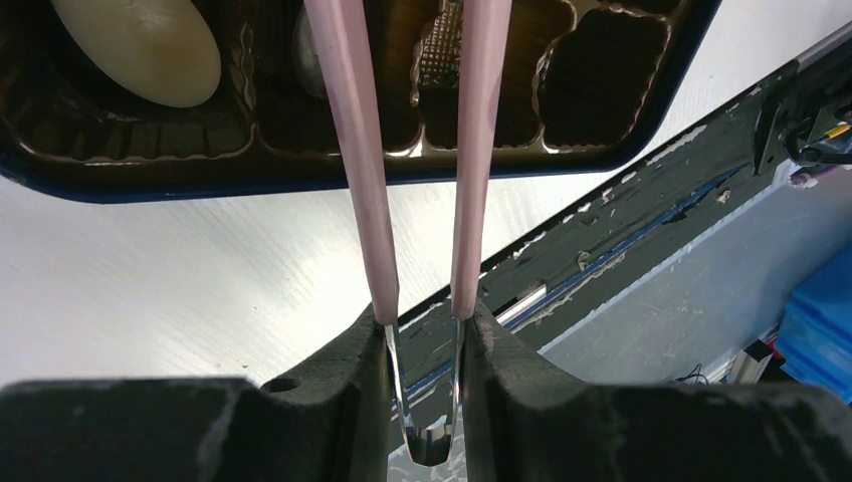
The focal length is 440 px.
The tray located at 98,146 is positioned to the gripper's left.
